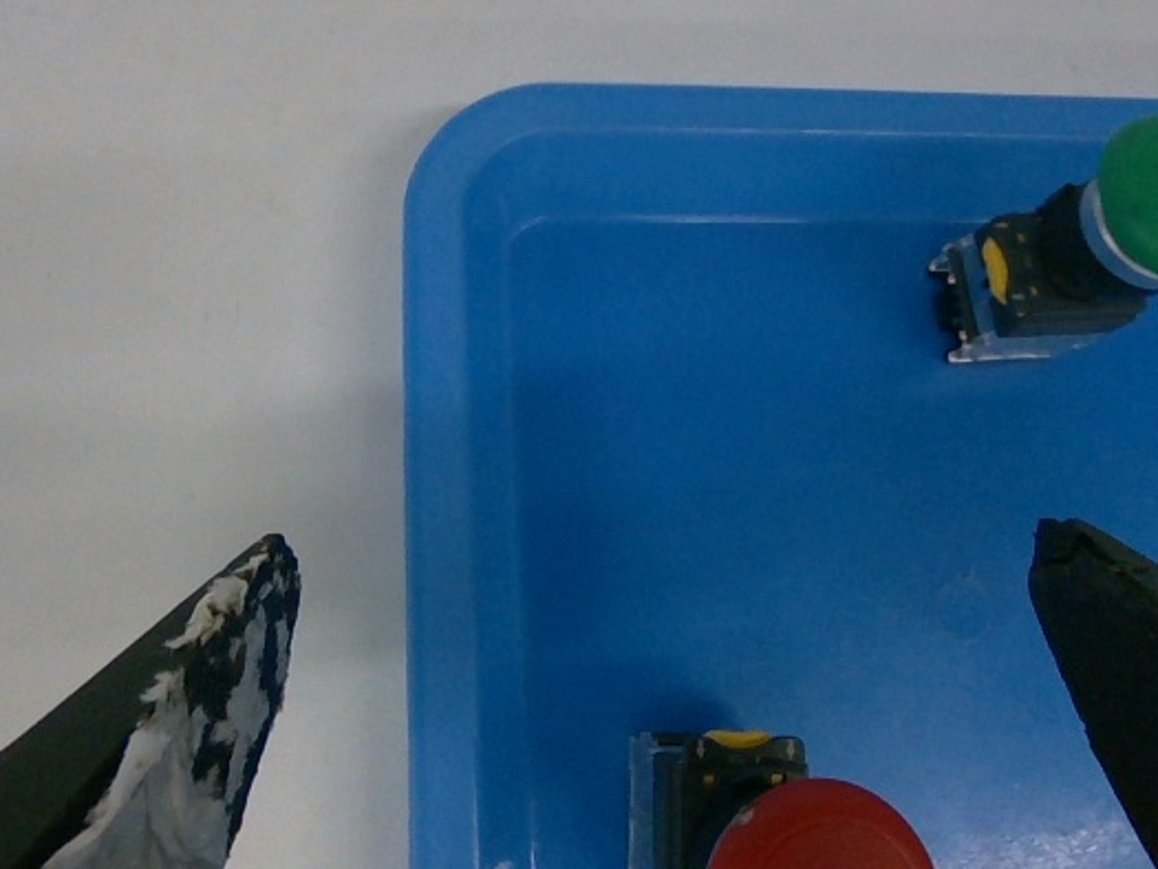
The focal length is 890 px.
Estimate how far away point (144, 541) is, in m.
0.199
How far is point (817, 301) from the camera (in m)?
0.236
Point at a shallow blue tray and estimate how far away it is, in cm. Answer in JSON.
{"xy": [715, 495], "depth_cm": 21.8}
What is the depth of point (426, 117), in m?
0.238
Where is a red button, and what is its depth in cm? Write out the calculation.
Position in the image: (819, 823)
Endpoints: (731, 823), (907, 823)
Size in the image = 907 - 731 = 176 px
Actual size ≈ 2.7 cm
Distance from the camera = focal length · actual size / size in the image = 890 · 2.7 / 176 = 13.7 cm
